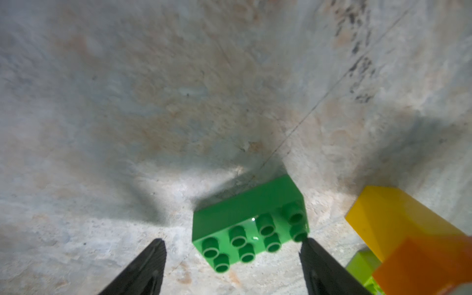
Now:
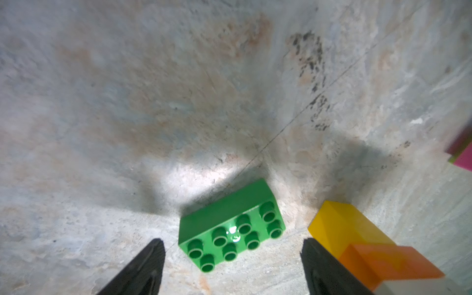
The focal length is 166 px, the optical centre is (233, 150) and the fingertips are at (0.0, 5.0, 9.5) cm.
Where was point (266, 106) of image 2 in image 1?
[294, 79]
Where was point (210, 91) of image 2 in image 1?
[225, 69]
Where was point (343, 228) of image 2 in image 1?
[393, 218]
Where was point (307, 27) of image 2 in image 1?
out of view
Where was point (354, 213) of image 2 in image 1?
[401, 197]
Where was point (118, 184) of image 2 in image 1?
[137, 185]
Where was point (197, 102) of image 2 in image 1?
[211, 84]
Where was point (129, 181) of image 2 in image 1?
[147, 181]
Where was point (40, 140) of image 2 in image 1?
[52, 146]
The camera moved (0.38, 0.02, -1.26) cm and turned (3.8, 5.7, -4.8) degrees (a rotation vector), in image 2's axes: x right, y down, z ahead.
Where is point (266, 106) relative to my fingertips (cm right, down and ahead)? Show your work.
Match in image 1: (294, 79)
Lens distortion: small
With the camera's turn undone = (294, 79) rotated by (-3.8, -5.7, 4.8) degrees = (280, 98)
Disparity in x = 280 - 266 = 14 px
Pixels from centre = 280 - 233 = 47 px
Depth = (focal length * move right - pixels from centre * move ahead) / disparity = (166 * 0.38 - 47 * (-1.26)) / 14 = (63.08 - (-59.22)) / 14 = 122.3 / 14 = 8.7 cm
Right of the camera = (x - centre x) * depth / focal length = (266 - 233) * 8.7 / 166 = 1.7 cm
Down from the camera = (y - centre y) * depth / focal length = (106 - 150) * 8.7 / 166 = -2.3 cm
Offset = (right, down, depth) - fingertips = (1.7, -2.3, 8.7) - (0.0, 5.0, 9.5) = (1.7, -7.3, -0.8) cm
Between the fingers? no
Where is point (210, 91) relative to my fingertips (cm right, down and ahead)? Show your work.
Match in image 1: (225, 69)
Lens distortion: small
With the camera's turn undone = (225, 69) rotated by (-3.8, -5.7, 4.8) degrees = (215, 81)
Disparity in y = 81 - 91 = -10 px
Pixels from centre = 81 - 150 = -69 px
Depth = (focal length * move down - pixels from centre * move ahead) / disparity = (166 * 0.02 - (-69) * (-1.26)) / (-10) = (3.32 - 86.94) / (-10) = -83.62 / (-10) = 8.4 cm
Right of the camera ~ -1.1 cm
Down from the camera ~ -2.8 cm
Offset = (right, down, depth) - fingertips = (-1.1, -2.8, 8.4) - (0.0, 5.0, 9.5) = (-1.1, -7.8, -1.1) cm
Between the fingers? no
